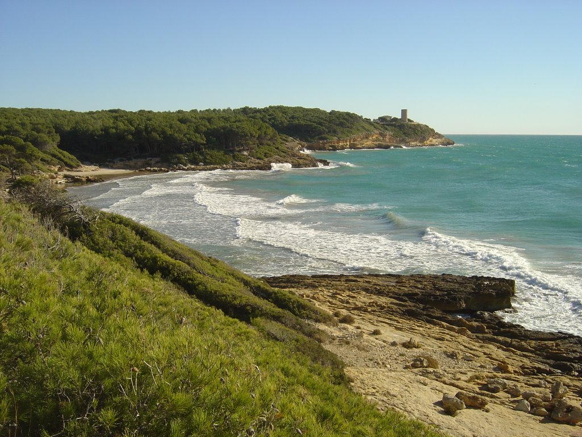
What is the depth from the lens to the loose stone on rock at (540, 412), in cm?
790.2
